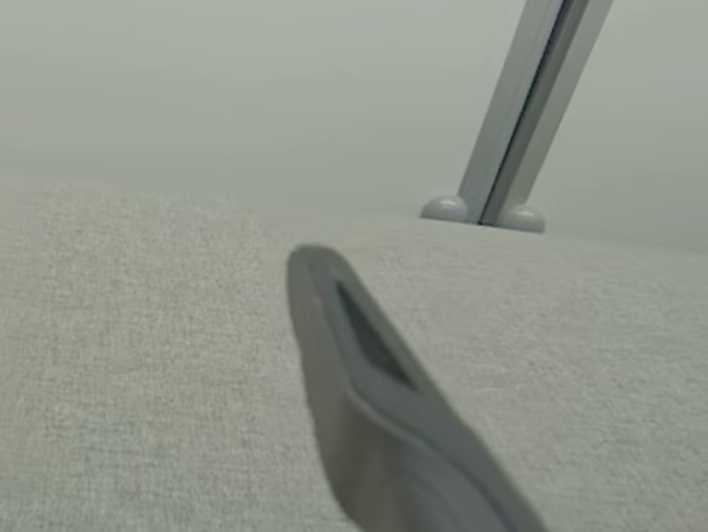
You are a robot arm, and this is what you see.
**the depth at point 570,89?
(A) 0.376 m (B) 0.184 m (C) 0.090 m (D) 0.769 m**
(D)

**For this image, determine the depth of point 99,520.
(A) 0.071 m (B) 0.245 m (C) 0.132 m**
(B)

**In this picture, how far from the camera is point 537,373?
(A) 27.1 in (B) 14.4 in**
(B)

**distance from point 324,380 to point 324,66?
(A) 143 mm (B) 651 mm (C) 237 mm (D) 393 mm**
(B)

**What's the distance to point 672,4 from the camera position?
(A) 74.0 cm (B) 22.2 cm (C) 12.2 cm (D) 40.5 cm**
(A)

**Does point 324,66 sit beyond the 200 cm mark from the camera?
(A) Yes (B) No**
(B)

